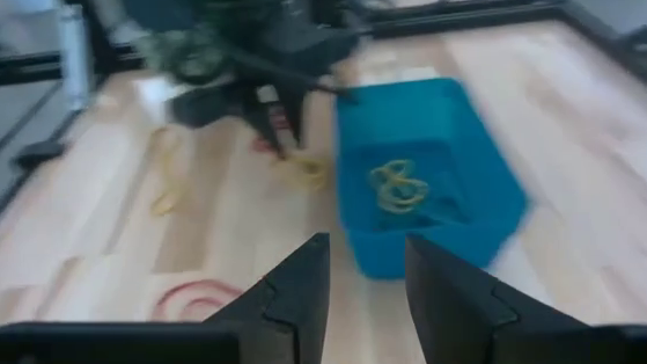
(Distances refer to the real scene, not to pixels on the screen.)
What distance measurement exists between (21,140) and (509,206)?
582 millimetres

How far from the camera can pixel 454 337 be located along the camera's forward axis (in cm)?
7.3

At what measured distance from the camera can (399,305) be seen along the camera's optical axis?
275mm

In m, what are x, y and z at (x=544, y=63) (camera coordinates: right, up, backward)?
(0.296, 0.159, -0.495)

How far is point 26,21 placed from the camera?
325.4 cm

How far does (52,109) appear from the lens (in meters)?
0.553

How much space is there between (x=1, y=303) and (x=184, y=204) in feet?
0.535

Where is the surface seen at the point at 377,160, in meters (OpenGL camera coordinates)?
(0.056, 0.022, -0.388)

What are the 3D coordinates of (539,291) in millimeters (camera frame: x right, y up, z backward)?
(158, -80, -269)

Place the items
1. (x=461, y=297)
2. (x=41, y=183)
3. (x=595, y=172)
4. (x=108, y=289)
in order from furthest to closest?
(x=41, y=183), (x=595, y=172), (x=108, y=289), (x=461, y=297)

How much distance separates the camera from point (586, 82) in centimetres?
45.2

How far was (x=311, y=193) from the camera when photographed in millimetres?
370

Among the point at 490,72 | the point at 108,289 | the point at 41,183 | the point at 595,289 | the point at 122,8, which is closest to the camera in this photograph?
the point at 122,8

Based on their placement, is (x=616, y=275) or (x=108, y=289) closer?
(x=616, y=275)

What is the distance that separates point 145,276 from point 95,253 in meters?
0.065

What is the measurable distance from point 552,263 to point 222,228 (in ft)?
0.910

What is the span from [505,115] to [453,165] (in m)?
0.114

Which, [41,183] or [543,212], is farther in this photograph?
[41,183]

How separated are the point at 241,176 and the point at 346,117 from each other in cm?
12.6

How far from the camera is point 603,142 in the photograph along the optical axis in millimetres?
373

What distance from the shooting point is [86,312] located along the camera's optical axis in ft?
0.990

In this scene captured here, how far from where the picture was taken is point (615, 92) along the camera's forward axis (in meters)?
0.431
